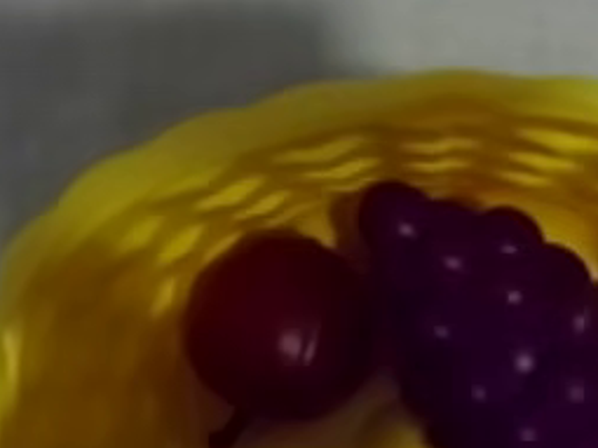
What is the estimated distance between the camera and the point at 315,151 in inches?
7.24

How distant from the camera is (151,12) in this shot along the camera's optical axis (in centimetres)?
27.2

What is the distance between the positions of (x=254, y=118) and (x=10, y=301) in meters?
0.059

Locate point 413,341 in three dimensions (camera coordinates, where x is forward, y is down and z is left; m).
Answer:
(0.222, 0.029, -0.028)

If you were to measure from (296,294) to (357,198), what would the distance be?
0.096 feet

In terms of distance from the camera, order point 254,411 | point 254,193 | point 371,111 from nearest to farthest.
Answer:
point 371,111
point 254,193
point 254,411

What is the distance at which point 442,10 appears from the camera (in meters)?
0.262

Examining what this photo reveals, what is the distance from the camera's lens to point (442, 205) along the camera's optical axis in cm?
22.8

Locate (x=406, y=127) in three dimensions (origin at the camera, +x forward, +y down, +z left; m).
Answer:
(0.181, -0.019, -0.022)

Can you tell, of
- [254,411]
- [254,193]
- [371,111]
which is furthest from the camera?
[254,411]

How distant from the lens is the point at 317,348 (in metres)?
0.234

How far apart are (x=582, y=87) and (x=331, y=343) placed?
101 millimetres

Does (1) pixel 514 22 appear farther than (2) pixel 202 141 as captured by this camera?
Yes

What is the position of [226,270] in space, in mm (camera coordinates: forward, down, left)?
(236, 12, 19)

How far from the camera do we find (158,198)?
17.8 cm

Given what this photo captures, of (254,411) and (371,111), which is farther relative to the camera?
(254,411)

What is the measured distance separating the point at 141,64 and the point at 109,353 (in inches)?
4.01

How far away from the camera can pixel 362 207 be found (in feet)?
0.768

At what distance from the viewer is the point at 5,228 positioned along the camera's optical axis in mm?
284

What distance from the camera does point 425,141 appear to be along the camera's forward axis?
192 millimetres

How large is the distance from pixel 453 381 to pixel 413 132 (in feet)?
0.224

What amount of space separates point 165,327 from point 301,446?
57 mm

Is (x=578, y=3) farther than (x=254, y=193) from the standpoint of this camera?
Yes
